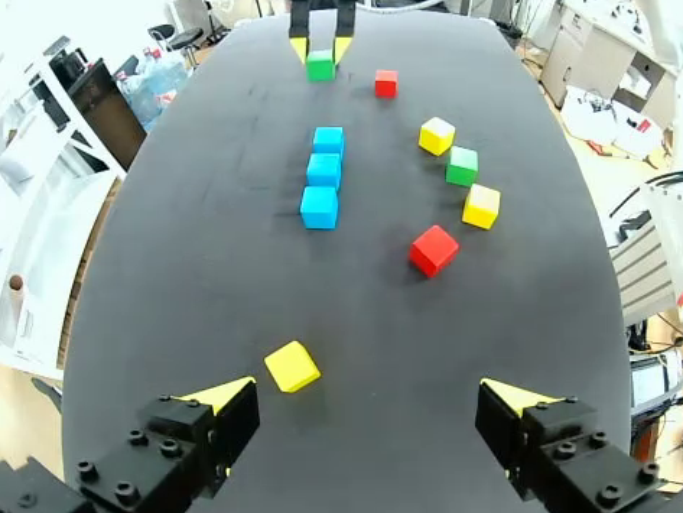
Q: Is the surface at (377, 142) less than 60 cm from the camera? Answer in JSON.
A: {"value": true}
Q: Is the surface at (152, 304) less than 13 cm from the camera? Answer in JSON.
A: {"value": false}
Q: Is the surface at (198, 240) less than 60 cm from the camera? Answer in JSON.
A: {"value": true}
